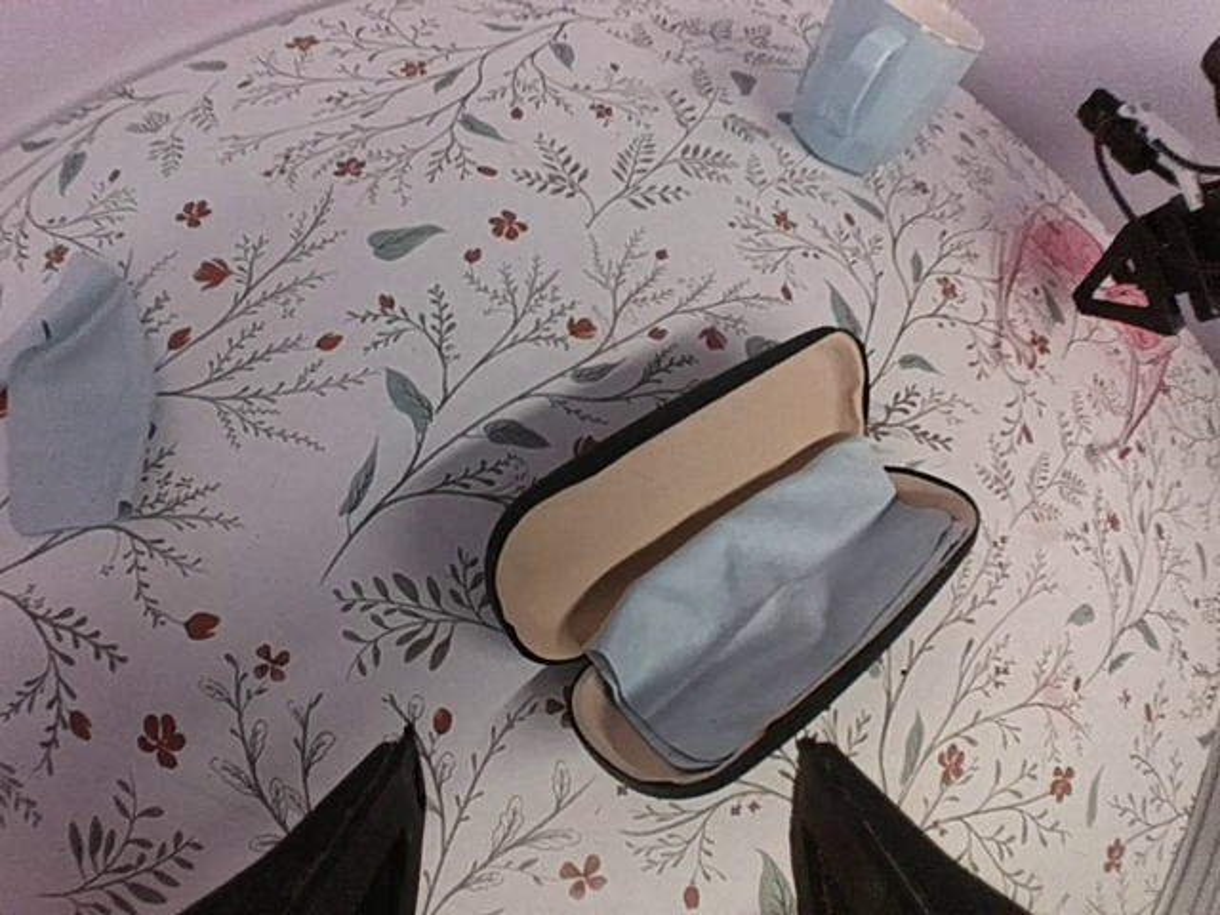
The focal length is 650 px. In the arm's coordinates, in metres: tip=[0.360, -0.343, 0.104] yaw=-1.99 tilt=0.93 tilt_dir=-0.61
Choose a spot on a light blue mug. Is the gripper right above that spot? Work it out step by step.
Light blue mug: at (887, 61)
Going straight down, the gripper lands at: (527, 763)
Gap right in the picture ≈ 0.144 m
Gap up in the picture ≈ 0.293 m
Picture right, in the arm's axes = (cos(yaw), sin(yaw)) = (cos(-1.99), sin(-1.99)) = (-0.407, -0.913)
Picture up, in the arm's axes = (-sin(yaw), cos(yaw)) = (0.913, -0.407)
Move = gap right × picture right + gap up × picture up = 0.144 × (-0.407, -0.913) + 0.293 × (0.913, -0.407) = (0.209, -0.251) m
Goal = tip + move = (0.360, -0.343) + (0.209, -0.251) = (0.569, -0.594) m
Length of the move = √(0.209² + (-0.251)²) = 0.327 m
Lined up (within 0.02 m)? 0.327 ≥ 0.02, so no
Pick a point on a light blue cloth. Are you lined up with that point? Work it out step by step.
Light blue cloth: at (79, 361)
Going straight down, the gripper lands at: (527, 763)
Gap right in the picture ≈ -0.183 m
Gap up in the picture ≈ 0.119 m
Picture right, in the arm's axes = (cos(yaw), sin(yaw)) = (cos(-1.99), sin(-1.99)) = (-0.407, -0.913)
Picture up, in the arm's axes = (-sin(yaw), cos(yaw)) = (0.913, -0.407)
Move = gap right × picture right + gap up × picture up = -0.183 × (-0.407, -0.913) + 0.119 × (0.913, -0.407) = (0.183, 0.119) m
Goal = tip + move = (0.360, -0.343) + (0.183, 0.119) = (0.543, -0.224) m
Length of the move = √(0.183² + 0.119²) = 0.218 m
Lined up (within 0.02 m)? 0.218 ≥ 0.02, so no
